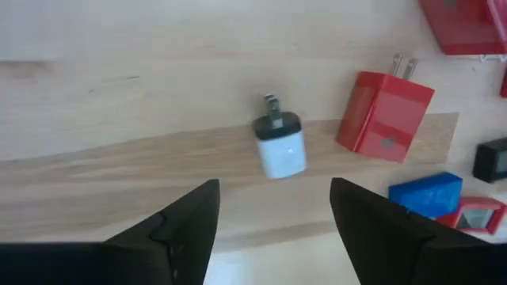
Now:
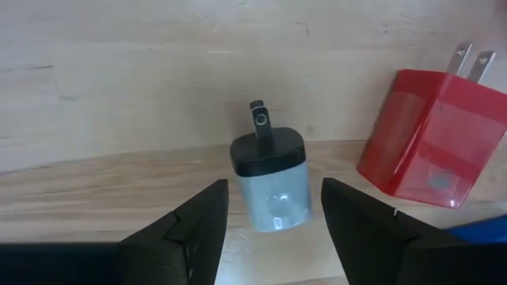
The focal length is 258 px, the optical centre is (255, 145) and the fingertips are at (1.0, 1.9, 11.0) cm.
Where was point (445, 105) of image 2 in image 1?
[385, 95]
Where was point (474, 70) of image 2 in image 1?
[406, 71]
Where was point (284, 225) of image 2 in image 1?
[288, 173]
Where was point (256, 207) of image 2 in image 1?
[268, 161]
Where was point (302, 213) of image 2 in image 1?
[302, 163]
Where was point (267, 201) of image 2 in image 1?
[276, 157]
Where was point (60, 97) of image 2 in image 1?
[145, 96]
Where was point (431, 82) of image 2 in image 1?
[375, 80]
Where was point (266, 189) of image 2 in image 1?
[276, 149]
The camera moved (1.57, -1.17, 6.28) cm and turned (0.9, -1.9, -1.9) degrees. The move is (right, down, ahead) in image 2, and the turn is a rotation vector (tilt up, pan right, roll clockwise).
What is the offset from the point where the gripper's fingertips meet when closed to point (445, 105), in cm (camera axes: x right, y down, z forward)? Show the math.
In image 1: (385, 95)
Lens distortion: small
Corrected for the turn = (385, 95) rotated by (-0.9, 1.9, 1.9) degrees = (397, 103)
Shift in x = 397 - 445 = -48 px
Pixels from centre = 397 - 255 = 142 px
Depth = (focal length * move right - pixels from centre * move ahead) / shift = (258 * 1.57 - 142 * 6.28) / (-48) = (405.06 - 891.76) / (-48) = -486.7 / (-48) = 10.1 cm
Right of the camera ~ 7.6 cm
Down from the camera ~ -1.6 cm
Offset = (right, down, depth) - fingertips = (7.6, -1.6, 10.1) - (1.0, 1.9, 11.0) = (6.6, -3.5, -0.9) cm
If I closed now, would that point be between the fingertips? no
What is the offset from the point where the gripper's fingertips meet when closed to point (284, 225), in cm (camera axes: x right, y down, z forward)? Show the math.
In image 1: (288, 173)
Lens distortion: small
Corrected for the turn = (288, 173) rotated by (-0.9, 1.9, 1.9) degrees = (296, 178)
Shift in y = 178 - 225 = -47 px
Pixels from centre = 178 - 145 = 33 px
Depth = (focal length * move down - pixels from centre * move ahead) / shift = (258 * (-1.17) - 33 * 6.28) / (-47) = (-301.86 - 207.24) / (-47) = -509.1 / (-47) = 10.8 cm
Right of the camera = (x - centre x) * depth / focal length = (284 - 255) * 10.8 / 258 = 1.2 cm
Down from the camera = (y - centre y) * depth / focal length = (225 - 145) * 10.8 / 258 = 3.3 cm
Offset = (right, down, depth) - fingertips = (1.2, 3.3, 10.8) - (1.0, 1.9, 11.0) = (0.2, 1.4, -0.2) cm
If I closed now, would that point be between the fingertips? maybe
